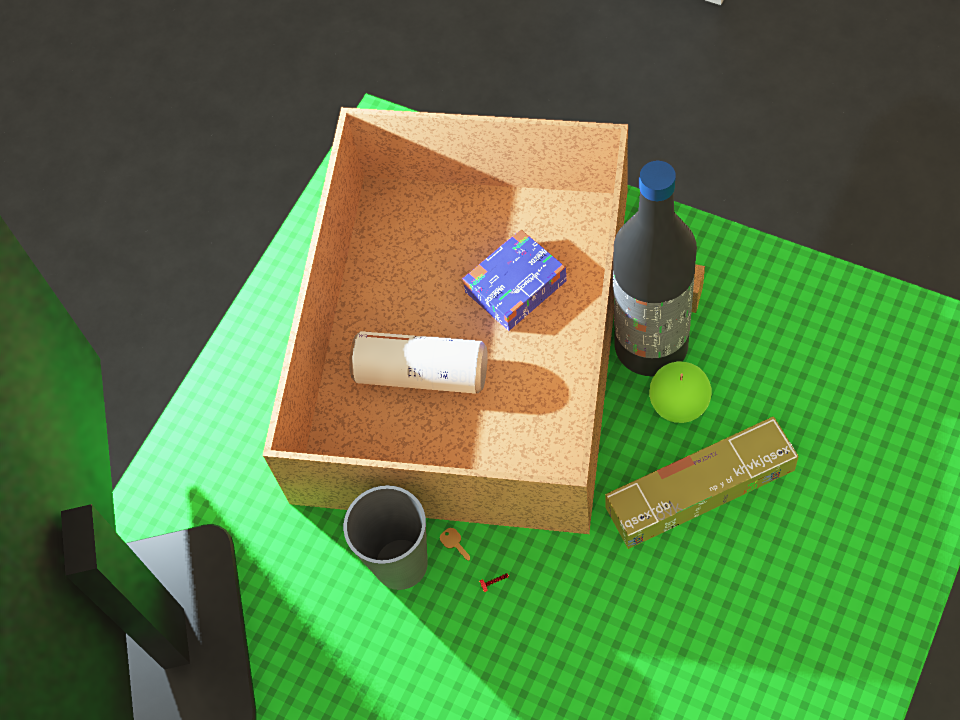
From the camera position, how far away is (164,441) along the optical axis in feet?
4.818

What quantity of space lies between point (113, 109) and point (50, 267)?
14.23 inches

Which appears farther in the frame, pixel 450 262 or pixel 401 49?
pixel 401 49

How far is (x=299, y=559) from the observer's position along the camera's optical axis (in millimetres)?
1395

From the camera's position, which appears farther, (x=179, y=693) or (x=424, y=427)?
(x=424, y=427)

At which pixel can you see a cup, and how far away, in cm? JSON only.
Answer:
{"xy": [389, 535], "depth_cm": 137.9}

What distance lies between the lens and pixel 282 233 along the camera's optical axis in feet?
5.167

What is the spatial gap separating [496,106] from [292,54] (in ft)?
1.403

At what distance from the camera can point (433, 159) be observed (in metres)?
1.547

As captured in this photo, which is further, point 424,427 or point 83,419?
point 424,427

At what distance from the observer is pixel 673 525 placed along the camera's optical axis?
1370 mm

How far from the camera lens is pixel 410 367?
1.426m

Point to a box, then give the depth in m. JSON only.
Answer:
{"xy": [515, 279], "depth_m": 1.483}

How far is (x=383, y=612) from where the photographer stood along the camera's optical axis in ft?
4.471

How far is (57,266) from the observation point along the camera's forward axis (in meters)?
2.605

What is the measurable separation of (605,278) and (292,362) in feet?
1.022

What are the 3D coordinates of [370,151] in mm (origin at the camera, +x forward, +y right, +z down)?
(1550, -119, -227)

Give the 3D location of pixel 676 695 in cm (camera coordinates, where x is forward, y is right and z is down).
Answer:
(130.2, 17.9, 30.6)

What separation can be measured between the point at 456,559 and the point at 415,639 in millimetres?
87
